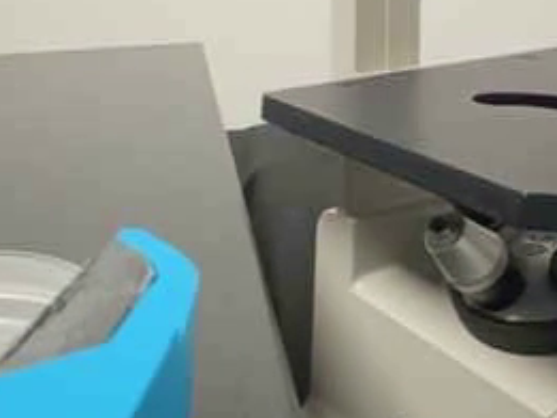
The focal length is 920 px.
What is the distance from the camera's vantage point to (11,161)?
1.315 ft

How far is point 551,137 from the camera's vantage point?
0.318 metres

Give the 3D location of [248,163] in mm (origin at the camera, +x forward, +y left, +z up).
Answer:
(832, 27, 41)

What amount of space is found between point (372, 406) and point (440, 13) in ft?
1.905

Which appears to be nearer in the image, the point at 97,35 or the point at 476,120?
the point at 476,120

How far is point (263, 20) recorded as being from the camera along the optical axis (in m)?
0.973

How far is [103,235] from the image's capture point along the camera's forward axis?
0.312m

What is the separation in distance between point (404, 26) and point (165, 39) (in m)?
0.553

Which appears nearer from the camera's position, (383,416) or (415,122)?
(415,122)

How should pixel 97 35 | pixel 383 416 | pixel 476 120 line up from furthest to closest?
pixel 97 35
pixel 383 416
pixel 476 120

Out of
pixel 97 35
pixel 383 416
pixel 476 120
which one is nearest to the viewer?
pixel 476 120

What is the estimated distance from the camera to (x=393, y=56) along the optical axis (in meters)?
0.462

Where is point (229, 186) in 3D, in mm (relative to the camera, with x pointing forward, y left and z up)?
(357, 19, 9)

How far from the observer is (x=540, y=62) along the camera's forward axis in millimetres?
436

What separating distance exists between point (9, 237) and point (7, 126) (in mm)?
158

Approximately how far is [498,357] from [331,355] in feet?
0.360

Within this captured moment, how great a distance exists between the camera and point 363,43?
0.454 m

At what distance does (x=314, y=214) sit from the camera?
692 mm

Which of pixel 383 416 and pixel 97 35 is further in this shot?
pixel 97 35

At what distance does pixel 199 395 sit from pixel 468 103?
201 mm

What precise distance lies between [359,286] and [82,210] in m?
0.142

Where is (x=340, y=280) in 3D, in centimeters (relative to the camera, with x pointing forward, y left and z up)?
(43.0, -2.8, -3.3)

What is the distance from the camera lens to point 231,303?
259mm
